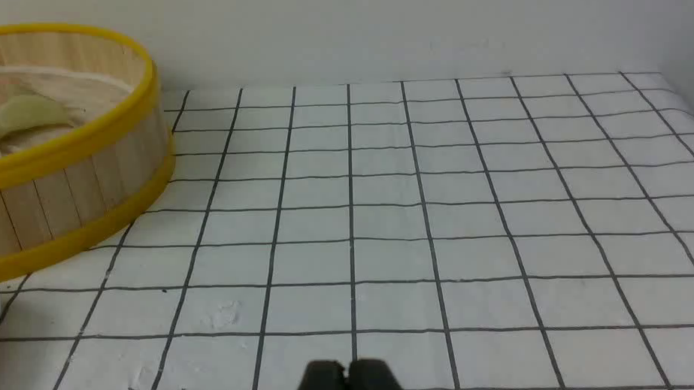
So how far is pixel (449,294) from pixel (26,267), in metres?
0.239 m
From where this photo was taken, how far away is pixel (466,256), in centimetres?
39.0 cm
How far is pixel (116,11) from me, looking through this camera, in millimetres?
565 mm
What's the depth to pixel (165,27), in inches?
22.6 in
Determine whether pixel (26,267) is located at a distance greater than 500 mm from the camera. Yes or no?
no
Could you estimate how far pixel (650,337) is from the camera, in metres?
0.332 m
